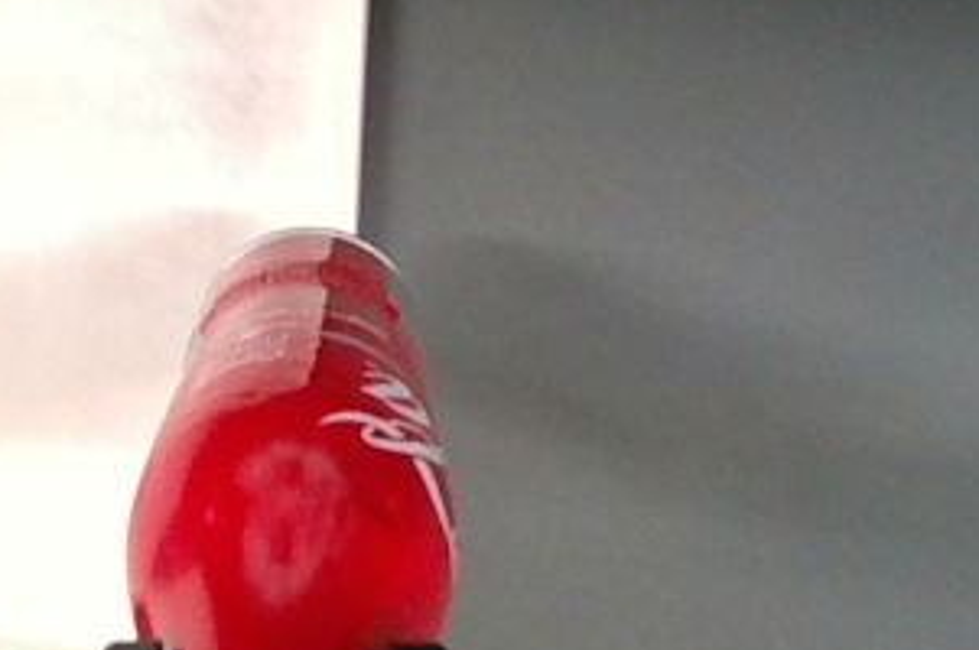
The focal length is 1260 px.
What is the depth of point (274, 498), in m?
0.164
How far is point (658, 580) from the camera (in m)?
0.382
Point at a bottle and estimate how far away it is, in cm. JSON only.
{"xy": [291, 511], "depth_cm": 16.3}
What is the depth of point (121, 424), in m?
0.384
